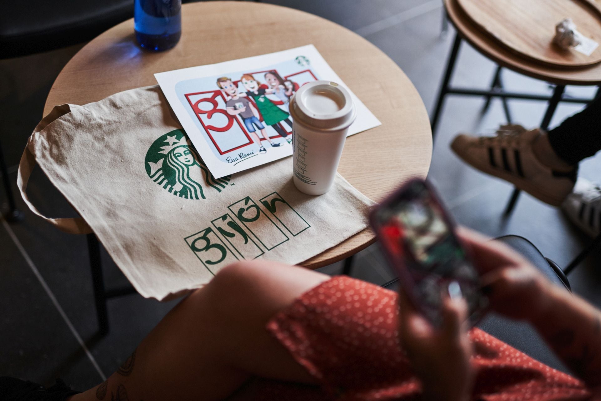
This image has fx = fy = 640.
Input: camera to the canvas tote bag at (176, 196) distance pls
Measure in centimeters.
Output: 85
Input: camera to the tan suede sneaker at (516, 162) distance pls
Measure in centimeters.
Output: 137
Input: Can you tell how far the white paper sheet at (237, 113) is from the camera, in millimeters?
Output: 951
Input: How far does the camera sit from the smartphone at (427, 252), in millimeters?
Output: 646
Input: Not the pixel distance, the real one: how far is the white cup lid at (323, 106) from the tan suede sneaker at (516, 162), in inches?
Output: 29
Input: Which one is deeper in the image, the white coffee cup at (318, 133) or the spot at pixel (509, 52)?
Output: spot at pixel (509, 52)
